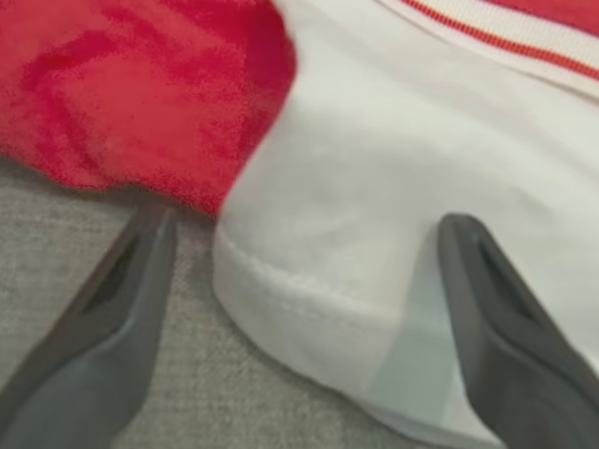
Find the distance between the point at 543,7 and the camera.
About 15.3 centimetres.
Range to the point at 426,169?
About 10.6 centimetres.
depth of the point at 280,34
About 12.7 centimetres.
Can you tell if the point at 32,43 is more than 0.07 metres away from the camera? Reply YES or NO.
YES.
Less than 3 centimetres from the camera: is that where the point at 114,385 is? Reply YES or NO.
NO.
